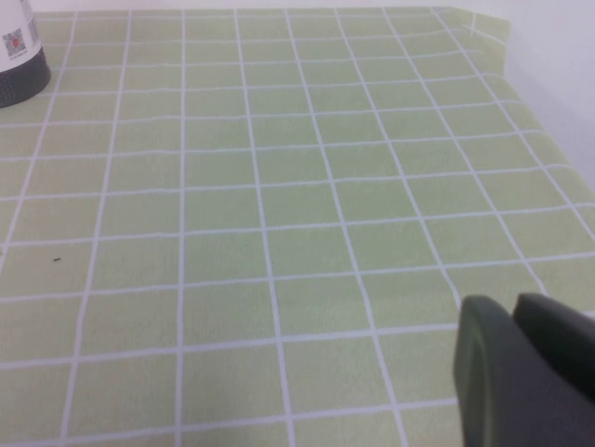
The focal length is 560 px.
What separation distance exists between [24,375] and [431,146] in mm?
302

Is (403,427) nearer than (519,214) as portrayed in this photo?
Yes

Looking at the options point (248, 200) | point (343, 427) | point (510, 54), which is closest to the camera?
point (343, 427)

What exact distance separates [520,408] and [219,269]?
0.258 meters

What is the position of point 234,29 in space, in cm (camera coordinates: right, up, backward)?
(-5.2, 18.8, -52.8)

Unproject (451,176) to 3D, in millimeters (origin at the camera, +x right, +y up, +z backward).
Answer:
(112, 37, -390)

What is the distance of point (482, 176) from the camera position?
0.392 meters

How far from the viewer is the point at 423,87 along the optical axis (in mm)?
470

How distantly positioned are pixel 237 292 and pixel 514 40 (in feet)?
1.275

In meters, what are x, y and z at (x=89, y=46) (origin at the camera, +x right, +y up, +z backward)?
(-0.175, 0.161, -0.494)

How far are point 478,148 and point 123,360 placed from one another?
0.288 m

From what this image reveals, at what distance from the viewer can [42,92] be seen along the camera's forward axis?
17.41 inches

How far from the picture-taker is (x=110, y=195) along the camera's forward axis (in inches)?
14.29

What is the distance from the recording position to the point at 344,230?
1.142 ft

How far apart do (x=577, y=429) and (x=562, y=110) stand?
1.545 feet

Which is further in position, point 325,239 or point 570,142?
point 570,142

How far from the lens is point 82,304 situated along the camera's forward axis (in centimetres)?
30.1

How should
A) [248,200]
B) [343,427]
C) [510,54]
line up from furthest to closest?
1. [510,54]
2. [248,200]
3. [343,427]

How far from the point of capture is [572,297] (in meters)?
0.319

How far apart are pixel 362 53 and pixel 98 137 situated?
24.5 centimetres

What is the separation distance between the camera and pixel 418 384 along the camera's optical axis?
27.4cm

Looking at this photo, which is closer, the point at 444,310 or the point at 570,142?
the point at 444,310

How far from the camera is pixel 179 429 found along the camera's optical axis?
25.4cm
